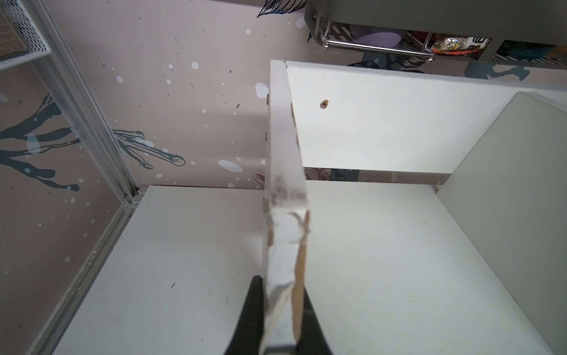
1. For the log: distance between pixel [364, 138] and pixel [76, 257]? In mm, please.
567 millimetres
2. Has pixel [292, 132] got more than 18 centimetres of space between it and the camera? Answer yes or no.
no
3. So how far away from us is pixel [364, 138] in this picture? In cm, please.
16.5 centimetres
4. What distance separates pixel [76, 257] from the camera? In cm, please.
40.0 centimetres
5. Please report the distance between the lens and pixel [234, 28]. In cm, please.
34.7 centimetres
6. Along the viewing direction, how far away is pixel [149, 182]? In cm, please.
53.6 centimetres
